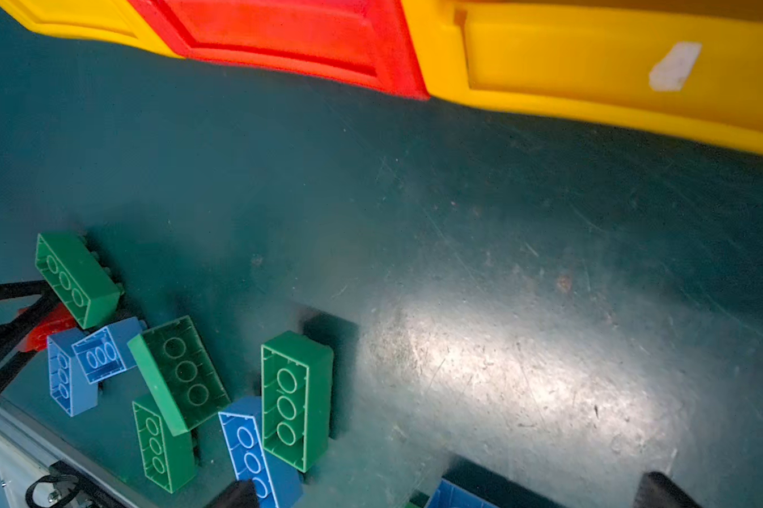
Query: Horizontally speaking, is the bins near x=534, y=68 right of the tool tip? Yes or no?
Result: yes
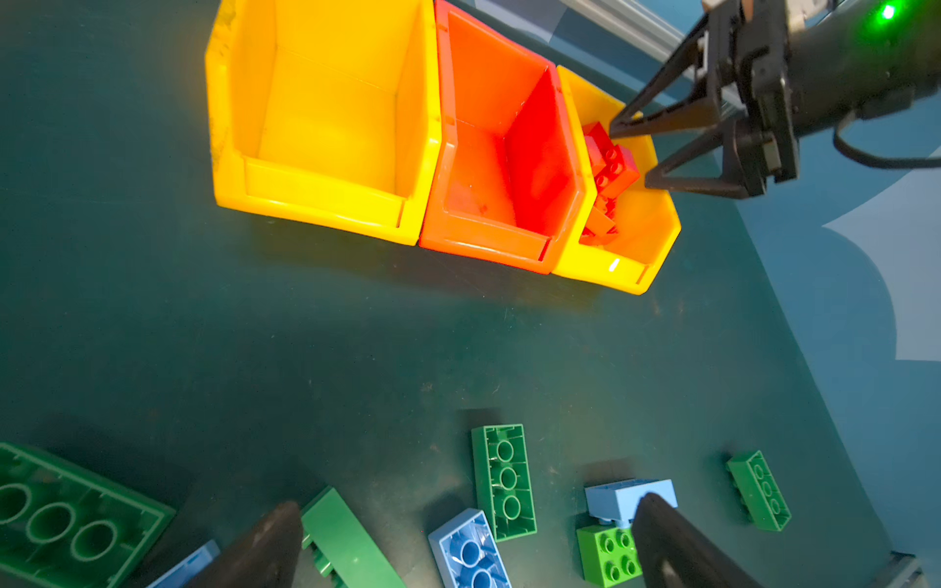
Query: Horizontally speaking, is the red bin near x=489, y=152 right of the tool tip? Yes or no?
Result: yes
